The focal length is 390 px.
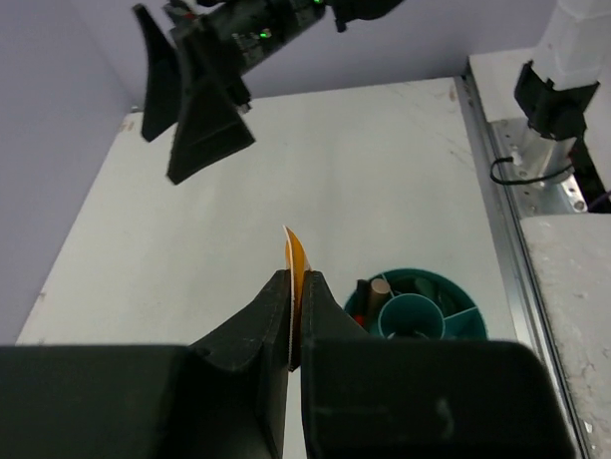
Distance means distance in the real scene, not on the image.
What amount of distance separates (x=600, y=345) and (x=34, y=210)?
807 mm

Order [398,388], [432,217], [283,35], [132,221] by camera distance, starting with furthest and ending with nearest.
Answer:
[132,221]
[432,217]
[283,35]
[398,388]

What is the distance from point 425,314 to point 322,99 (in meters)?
0.525

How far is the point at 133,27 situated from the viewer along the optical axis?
76.3cm

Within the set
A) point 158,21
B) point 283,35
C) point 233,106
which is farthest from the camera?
point 158,21

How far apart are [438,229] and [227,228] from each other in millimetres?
325

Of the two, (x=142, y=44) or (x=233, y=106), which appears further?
(x=142, y=44)

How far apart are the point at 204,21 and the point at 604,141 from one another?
61.0cm

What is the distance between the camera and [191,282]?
581 mm

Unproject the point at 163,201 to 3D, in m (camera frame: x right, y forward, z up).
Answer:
(-0.250, 0.692, 0.050)

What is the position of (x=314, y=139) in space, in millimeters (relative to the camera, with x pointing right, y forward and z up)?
(17, 716, 164)

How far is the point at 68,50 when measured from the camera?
71.4cm

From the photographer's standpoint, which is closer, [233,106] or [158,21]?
[233,106]

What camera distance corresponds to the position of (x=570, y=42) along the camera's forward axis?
41.0 centimetres

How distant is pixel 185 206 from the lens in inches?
26.61

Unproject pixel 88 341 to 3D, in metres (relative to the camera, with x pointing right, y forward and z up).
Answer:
(-0.311, 0.554, -0.160)

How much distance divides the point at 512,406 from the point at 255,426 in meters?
0.051

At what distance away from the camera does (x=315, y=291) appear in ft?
0.391

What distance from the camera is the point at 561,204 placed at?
1.754 ft

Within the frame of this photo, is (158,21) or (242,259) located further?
(158,21)

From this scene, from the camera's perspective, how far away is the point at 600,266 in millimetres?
477

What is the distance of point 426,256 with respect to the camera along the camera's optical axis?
1.767ft

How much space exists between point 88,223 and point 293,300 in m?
0.683
